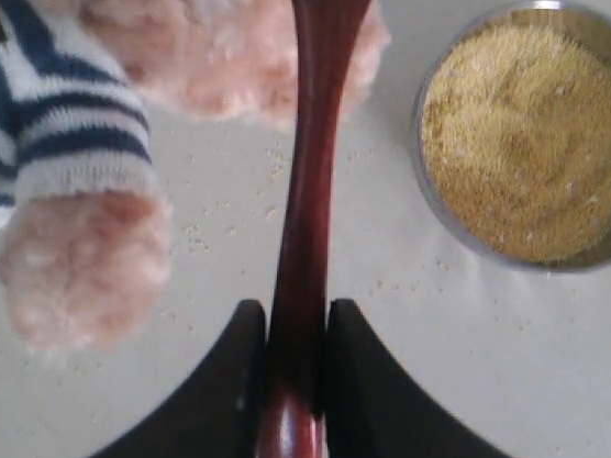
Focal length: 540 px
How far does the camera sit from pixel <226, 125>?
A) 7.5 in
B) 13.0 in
B
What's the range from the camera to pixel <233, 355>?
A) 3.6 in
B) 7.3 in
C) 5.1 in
A
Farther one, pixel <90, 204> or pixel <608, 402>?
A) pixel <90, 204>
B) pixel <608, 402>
B
